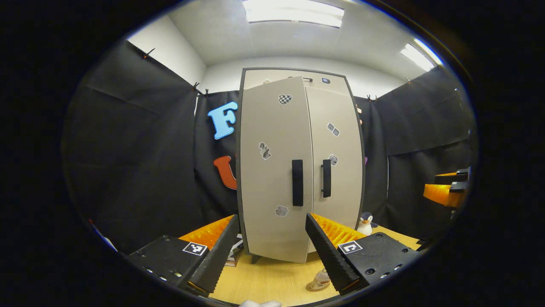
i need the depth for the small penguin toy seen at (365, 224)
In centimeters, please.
Estimated at 55.7 cm.
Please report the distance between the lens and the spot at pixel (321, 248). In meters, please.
The depth is 0.088 m.
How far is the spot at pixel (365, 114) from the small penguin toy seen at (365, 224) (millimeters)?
Estimated: 1164 mm.
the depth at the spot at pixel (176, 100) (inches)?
About 27.2 in from the camera.
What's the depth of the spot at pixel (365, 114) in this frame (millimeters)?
1136 mm, roughly.
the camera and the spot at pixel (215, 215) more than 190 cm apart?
Nope
